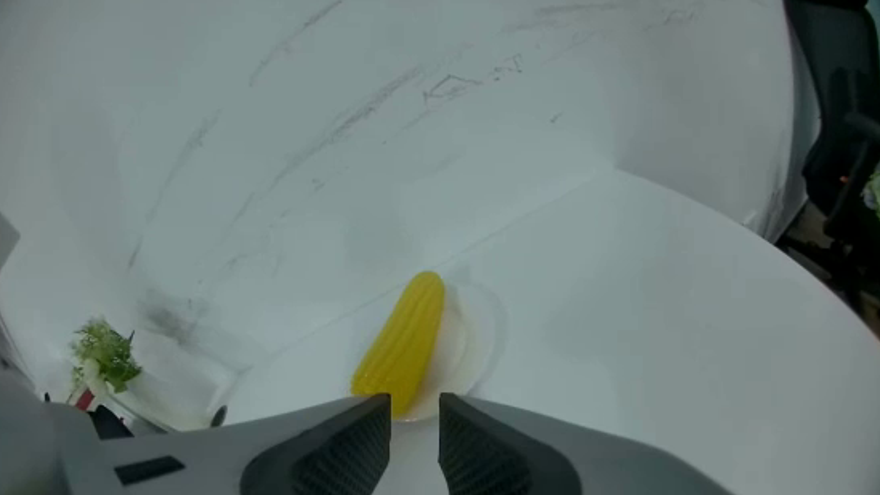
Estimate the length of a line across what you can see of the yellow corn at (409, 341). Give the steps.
Physical span ≈ 4.7 cm
Edge pixels: (384, 327), (430, 353)
Apparent span = √((430 − 384)² + (353 − 327)²) = 53 px
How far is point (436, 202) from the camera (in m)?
0.286
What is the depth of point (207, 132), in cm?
20.9
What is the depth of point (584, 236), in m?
0.223
